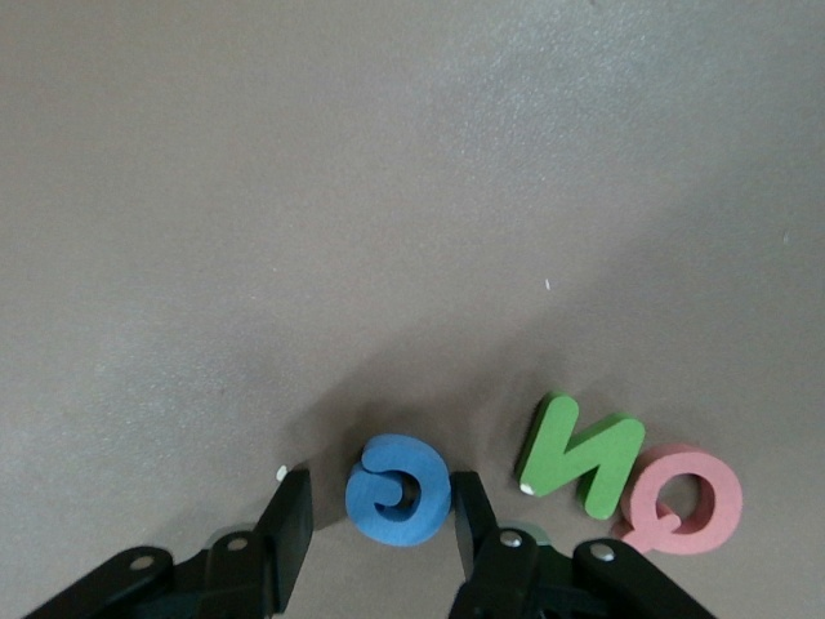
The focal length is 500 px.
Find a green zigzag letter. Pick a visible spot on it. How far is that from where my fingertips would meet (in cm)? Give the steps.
Where the fingertips would meet: at (382, 493), depth ~ 16.4 cm
Green zigzag letter: at (600, 457), depth ~ 14.4 cm
Ahead = object depth - fingertip depth = 14.4 - 16.4 = -2.0 cm
Right of the fingertips ~ 6.4 cm
Down from the fingertips ~ -1.8 cm
Total distance = sqrt(ahead**2 + right**2 + down**2) = sqrt((-2.0)**2 + 6.4**2 + (-1.8)**2) = 6.9 cm
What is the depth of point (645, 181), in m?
0.14
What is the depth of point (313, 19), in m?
0.14
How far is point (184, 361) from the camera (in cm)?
15.4
